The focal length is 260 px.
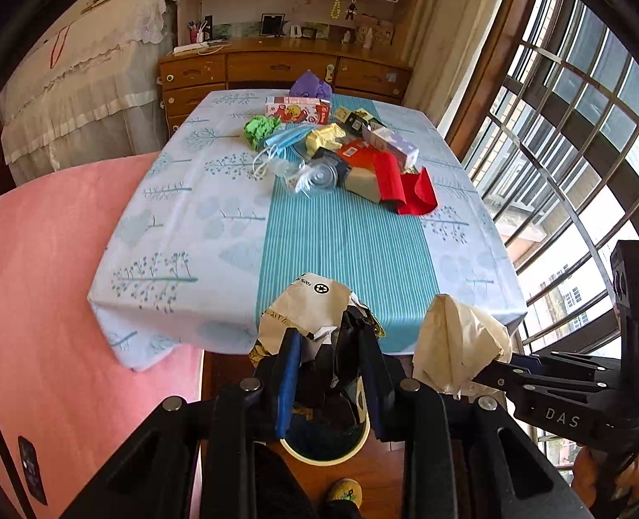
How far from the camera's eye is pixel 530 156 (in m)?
0.598

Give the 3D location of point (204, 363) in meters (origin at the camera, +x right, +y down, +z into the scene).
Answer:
(-0.299, 0.265, 0.583)

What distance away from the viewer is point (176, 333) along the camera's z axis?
308 mm

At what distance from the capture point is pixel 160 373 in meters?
0.347

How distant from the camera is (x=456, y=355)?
0.480ft

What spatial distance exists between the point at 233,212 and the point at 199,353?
1.144 feet

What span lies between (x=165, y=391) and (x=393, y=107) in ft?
2.930

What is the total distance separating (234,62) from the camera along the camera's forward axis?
2.791 feet

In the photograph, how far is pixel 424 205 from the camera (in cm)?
37.6

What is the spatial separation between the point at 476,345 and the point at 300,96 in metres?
0.662

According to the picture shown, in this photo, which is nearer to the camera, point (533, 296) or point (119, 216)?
point (119, 216)

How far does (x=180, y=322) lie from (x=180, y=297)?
0.113 feet

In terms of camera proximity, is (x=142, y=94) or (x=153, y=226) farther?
(x=142, y=94)

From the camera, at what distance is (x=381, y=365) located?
85mm

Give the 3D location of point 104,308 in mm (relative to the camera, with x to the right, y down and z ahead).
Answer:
(-283, 60, 248)

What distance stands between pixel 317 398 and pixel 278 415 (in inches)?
1.74

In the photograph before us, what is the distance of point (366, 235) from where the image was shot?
350 millimetres

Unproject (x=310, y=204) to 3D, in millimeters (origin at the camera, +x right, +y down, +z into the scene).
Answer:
(-13, -80, 370)

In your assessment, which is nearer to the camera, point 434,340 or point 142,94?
point 434,340

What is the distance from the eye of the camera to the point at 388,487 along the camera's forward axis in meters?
0.619

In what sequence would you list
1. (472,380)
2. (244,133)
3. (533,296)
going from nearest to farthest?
(472,380) → (244,133) → (533,296)

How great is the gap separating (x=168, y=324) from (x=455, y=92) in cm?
105.8

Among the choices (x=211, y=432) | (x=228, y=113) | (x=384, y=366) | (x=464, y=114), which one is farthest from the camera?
(x=464, y=114)
